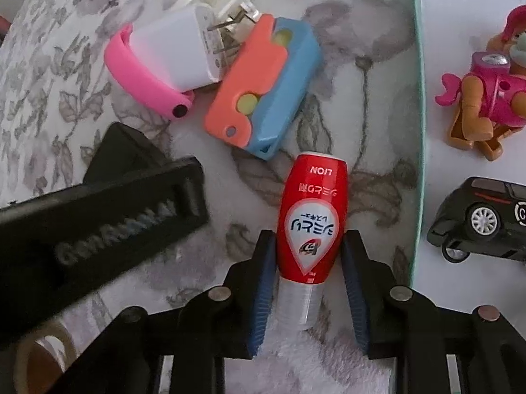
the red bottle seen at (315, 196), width 2.4 cm.
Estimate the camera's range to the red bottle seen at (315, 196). 11.1 cm.
